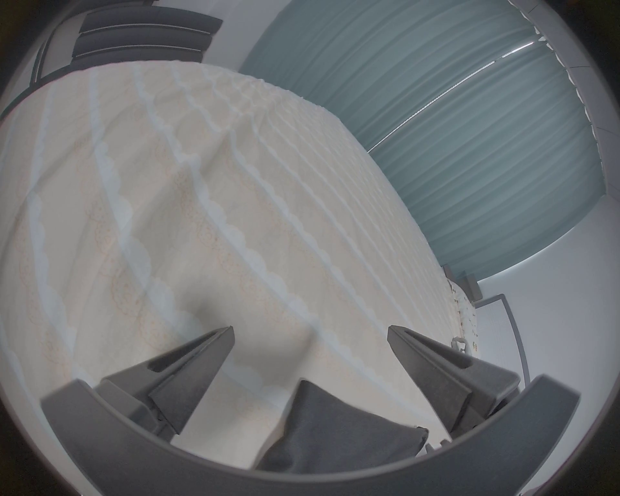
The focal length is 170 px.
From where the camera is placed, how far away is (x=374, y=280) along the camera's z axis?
0.911 feet

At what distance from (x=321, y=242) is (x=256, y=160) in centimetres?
14.1

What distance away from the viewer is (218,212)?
0.140 metres

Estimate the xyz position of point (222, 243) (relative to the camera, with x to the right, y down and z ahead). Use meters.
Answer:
(-0.073, -0.004, 0.132)

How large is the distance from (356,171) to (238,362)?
0.560m

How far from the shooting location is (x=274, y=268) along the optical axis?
0.158 meters

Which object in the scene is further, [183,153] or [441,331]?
[441,331]

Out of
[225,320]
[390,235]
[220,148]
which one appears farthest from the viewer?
[390,235]

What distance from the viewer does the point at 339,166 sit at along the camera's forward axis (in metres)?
0.417

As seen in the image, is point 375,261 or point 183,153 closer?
point 183,153

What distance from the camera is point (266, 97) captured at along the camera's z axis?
1.072 ft

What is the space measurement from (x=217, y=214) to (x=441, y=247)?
1839 millimetres

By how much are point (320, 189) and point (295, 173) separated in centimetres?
5.5

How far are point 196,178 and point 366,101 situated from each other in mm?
1494

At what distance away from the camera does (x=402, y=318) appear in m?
0.299

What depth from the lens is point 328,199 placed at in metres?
0.288

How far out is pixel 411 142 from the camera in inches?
41.23

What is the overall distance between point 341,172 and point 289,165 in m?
0.197

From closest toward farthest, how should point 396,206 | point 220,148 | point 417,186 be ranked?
1. point 220,148
2. point 396,206
3. point 417,186

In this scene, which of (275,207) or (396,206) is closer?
(275,207)

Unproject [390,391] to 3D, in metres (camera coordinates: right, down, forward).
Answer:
(0.120, 0.214, 0.188)

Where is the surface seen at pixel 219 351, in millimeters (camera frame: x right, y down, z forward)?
(-45, 52, 71)

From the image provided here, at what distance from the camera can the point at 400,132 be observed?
1037mm
